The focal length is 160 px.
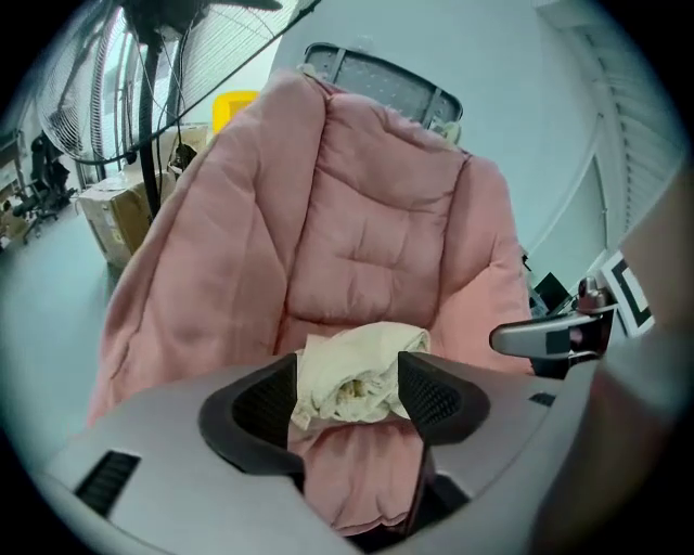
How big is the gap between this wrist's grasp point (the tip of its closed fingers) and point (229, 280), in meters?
0.148

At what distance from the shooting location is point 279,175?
220 mm

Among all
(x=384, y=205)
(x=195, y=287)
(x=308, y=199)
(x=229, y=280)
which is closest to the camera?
(x=195, y=287)

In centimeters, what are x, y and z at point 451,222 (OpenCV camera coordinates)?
(27.0, -13.9, 37.7)

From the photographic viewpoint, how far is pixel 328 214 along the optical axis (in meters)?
0.316

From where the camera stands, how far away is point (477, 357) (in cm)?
26.0

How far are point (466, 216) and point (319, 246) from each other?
371mm

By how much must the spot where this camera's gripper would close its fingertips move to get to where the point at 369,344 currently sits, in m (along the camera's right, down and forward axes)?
(0.026, 0.058, 0.143)

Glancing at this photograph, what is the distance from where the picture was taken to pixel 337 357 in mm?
233

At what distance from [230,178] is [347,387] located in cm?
33.8

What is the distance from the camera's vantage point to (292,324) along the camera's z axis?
0.300 m

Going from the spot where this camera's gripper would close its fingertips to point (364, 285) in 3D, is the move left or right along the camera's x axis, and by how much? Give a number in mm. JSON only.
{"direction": "right", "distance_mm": 29}

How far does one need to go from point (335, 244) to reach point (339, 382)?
24.7 centimetres

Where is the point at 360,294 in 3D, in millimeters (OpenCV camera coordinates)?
(27, 41, 359)

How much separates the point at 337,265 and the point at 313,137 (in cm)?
25.8

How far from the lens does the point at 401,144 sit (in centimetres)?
28.3

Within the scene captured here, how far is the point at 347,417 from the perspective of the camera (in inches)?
8.24

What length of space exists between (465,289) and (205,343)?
0.463 metres

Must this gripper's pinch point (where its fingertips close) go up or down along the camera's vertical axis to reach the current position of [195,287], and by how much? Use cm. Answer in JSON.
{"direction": "up", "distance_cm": 4.2}

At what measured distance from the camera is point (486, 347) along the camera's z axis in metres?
0.255

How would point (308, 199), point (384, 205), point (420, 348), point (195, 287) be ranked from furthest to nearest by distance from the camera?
point (384, 205) → point (308, 199) → point (420, 348) → point (195, 287)

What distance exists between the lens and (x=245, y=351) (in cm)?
15.3

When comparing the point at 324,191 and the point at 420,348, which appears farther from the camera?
the point at 324,191

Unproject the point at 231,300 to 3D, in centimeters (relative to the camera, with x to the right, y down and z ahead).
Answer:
(-12.2, 2.6, 14.9)

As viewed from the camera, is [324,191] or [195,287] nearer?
[195,287]

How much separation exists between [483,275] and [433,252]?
5.20 inches

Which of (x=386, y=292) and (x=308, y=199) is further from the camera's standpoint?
(x=386, y=292)
